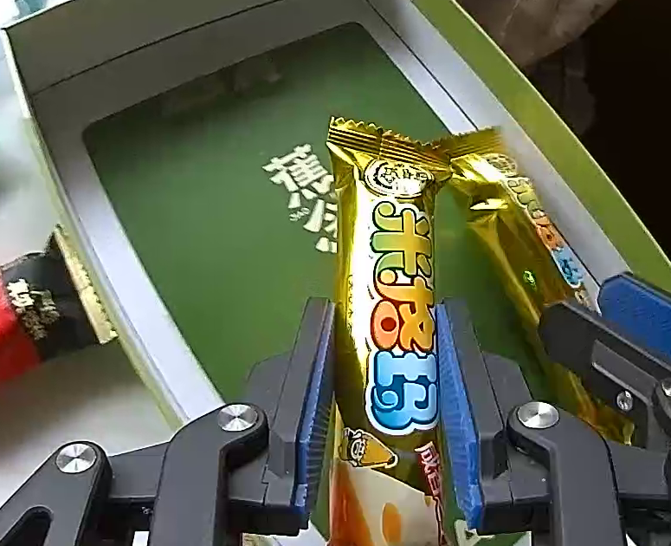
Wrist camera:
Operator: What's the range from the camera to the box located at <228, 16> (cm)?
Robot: Depth: 18.0 cm.
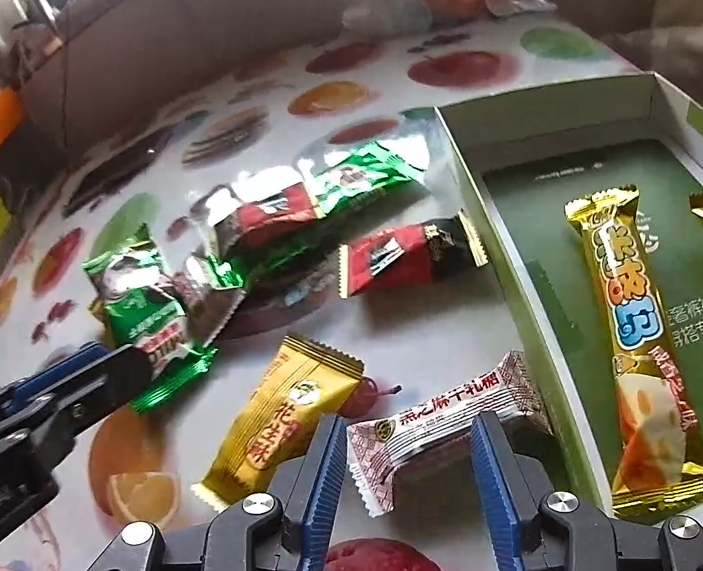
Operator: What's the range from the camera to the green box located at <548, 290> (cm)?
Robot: Depth: 15.9 cm.
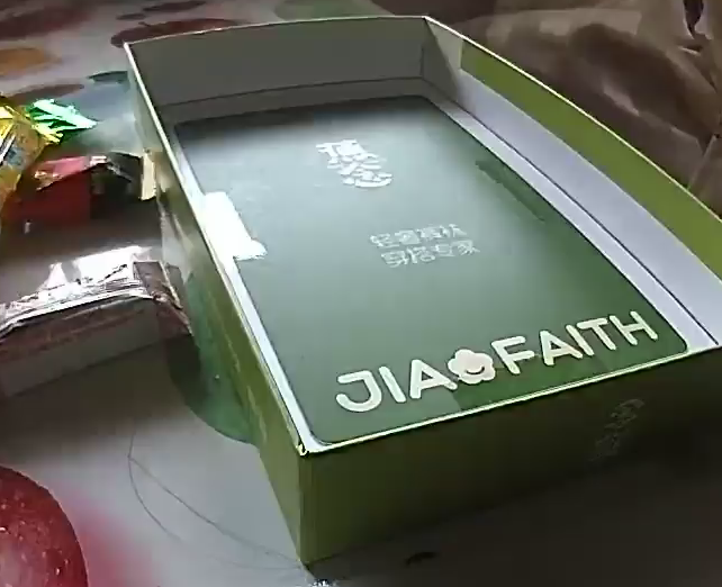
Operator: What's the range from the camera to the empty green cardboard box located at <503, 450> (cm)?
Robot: Depth: 13.2 cm.
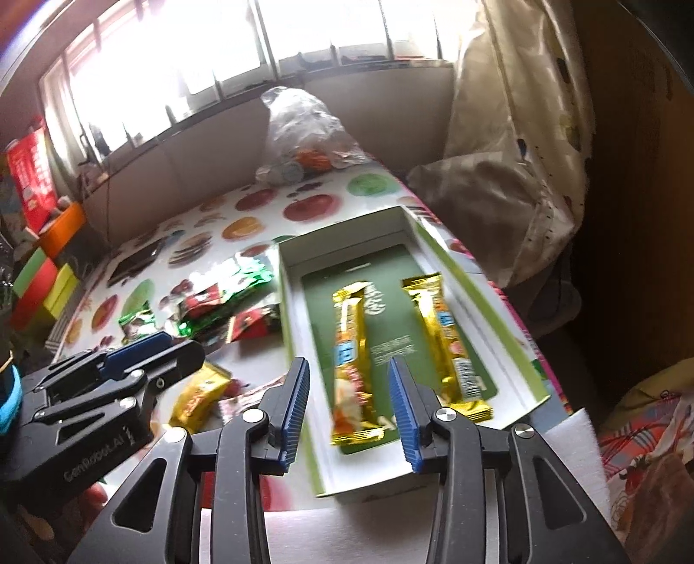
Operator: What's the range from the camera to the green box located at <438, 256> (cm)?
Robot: Depth: 23.4 cm.
